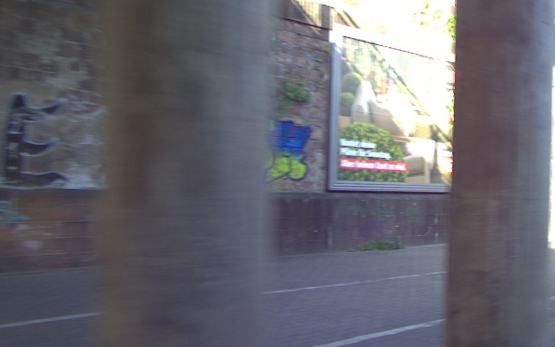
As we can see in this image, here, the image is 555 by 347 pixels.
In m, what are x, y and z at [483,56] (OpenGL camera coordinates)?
(1.20, 0.66, -3.13)

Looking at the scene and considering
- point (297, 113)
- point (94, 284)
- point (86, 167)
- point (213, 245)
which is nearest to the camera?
point (94, 284)

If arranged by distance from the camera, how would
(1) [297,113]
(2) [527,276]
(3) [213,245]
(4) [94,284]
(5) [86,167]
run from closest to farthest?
(4) [94,284] < (2) [527,276] < (5) [86,167] < (3) [213,245] < (1) [297,113]

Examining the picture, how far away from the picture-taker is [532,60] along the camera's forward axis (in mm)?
3065

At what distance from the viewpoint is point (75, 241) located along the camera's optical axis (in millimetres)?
7905

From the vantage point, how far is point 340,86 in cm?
1014

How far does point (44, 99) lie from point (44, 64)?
0.43m

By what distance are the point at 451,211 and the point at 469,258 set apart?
21.2ft

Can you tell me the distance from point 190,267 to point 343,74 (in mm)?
4394

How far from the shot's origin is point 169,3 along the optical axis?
201 centimetres

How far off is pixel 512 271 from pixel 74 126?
6.47m

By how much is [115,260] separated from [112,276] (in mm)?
787

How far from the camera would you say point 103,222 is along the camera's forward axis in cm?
809

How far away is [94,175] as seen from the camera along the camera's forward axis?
8.16 meters

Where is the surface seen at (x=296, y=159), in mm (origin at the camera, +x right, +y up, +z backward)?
(350, 235, -9805)

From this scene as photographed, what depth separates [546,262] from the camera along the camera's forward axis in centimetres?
884

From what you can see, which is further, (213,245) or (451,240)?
(213,245)

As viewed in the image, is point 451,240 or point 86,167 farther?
point 86,167

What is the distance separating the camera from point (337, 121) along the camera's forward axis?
10.0 meters

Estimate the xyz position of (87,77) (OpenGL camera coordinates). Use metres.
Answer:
(-2.49, 1.23, -8.12)

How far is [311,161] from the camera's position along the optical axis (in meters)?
9.97

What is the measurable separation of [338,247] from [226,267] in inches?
106
